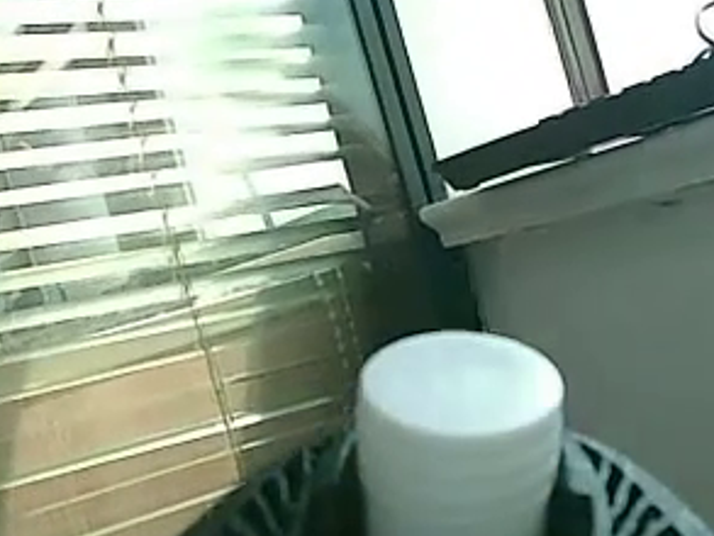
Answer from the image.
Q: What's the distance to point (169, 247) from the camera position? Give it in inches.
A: Around 28.8 in.
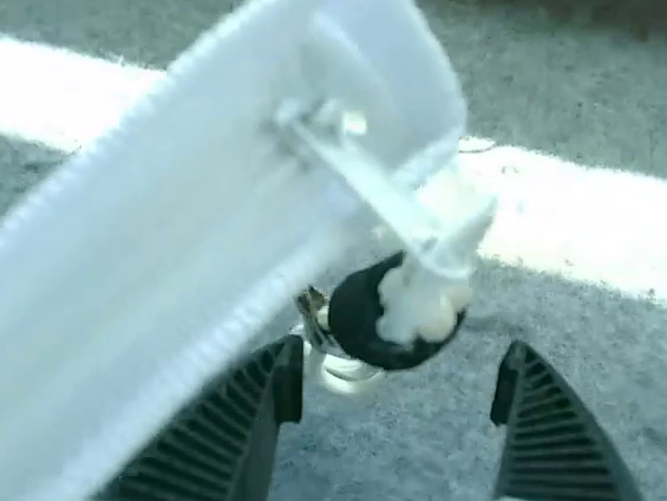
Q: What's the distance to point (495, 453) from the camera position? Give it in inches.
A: Around 8.5 in.
